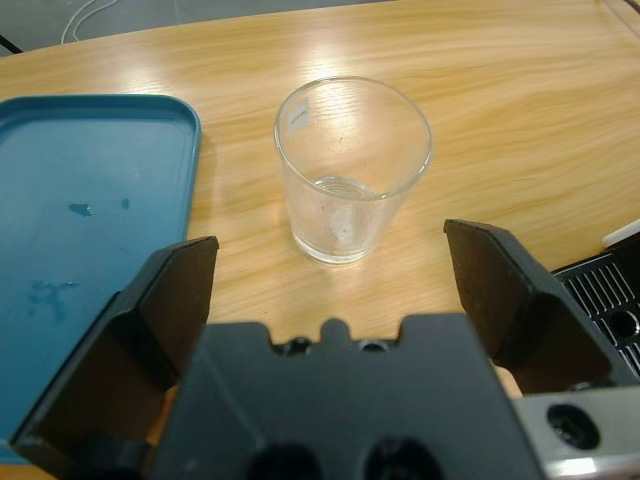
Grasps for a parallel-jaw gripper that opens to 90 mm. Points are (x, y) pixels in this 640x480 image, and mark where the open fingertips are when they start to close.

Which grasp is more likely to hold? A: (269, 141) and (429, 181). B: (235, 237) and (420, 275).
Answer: A

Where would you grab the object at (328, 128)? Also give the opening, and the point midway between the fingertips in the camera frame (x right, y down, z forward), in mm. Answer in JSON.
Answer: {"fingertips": [[263, 156], [427, 191]], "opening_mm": 90, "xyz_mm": [10, -45, 158]}

